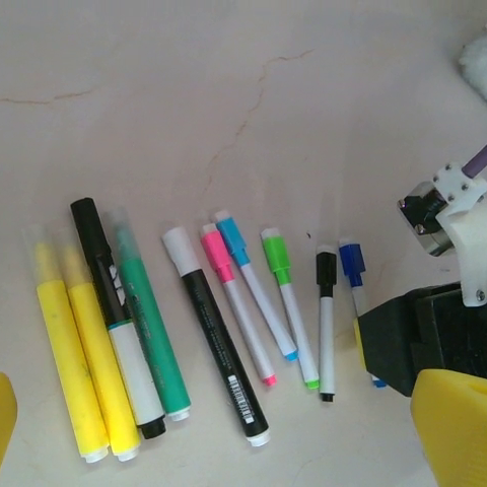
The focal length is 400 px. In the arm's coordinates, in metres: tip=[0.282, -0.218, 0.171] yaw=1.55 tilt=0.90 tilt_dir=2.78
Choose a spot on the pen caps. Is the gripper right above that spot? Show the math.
Pen caps: pixel (276, 256)
Going straight down, the gripper lands at: (112, 399)
Offset right in the picture ≈ 0.108 m
Offset up in the picture ≈ 0.096 m
Picture right, in the arm's axes = (cos(yaw), sin(yaw)) = (cos(1.55), sin(1.55)) = (0.021, 1.000)
Picture up, in the arm's axes = (-sin(yaw), cos(yaw)) = (-1.000, 0.021)
Move = offset right × picture right + offset up × picture up = 0.108 × (0.021, 1.000) + 0.096 × (-1.000, 0.021) = (-0.094, 0.110) m
Goal = tip + move = (0.282, -0.218) + (-0.094, 0.110) = (0.188, -0.108) m
Distance to move = √((-0.094)² + 0.110²) = 0.145 m
Lined up (within 0.02 m)? 0.145 ≥ 0.02, so no
